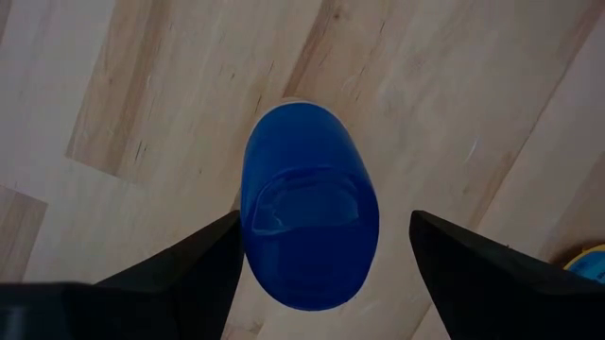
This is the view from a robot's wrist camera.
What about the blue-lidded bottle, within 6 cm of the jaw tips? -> Yep
